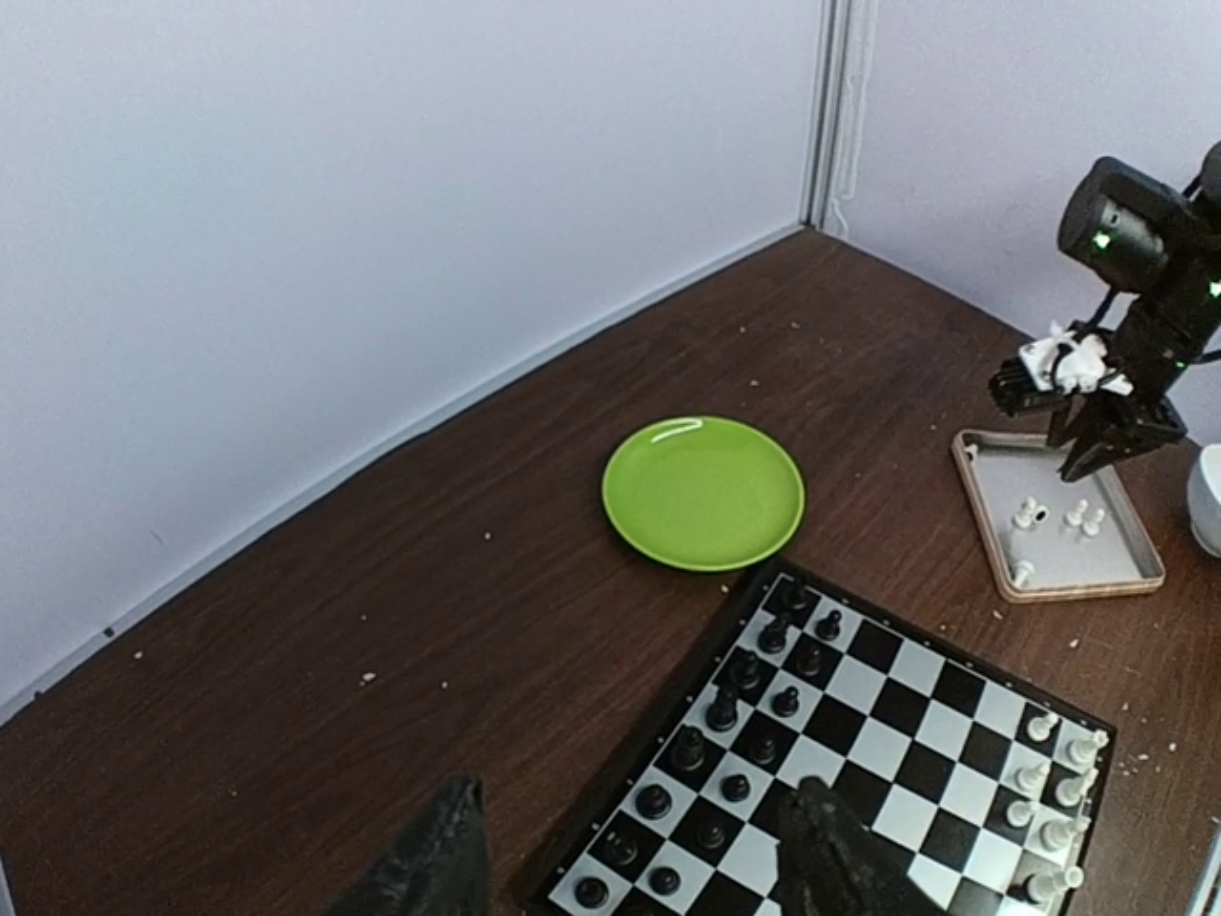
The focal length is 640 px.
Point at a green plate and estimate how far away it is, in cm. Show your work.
Location: (701, 491)
Edges: (603, 494), (804, 494)
Span in the image = 804 - 603 = 201 px
Actual span ≈ 15.0 cm
Depth = focal length · actual span / span in the image = 640 · 15.0 / 201 = 47.8 cm
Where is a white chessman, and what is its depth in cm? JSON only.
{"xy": [1071, 791], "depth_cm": 29.9}
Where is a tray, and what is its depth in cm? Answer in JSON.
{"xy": [1006, 468], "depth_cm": 50.3}
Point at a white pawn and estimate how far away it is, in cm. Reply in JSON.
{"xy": [1044, 886], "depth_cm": 26.0}
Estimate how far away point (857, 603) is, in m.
0.409
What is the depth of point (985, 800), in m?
0.308
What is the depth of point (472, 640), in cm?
41.5
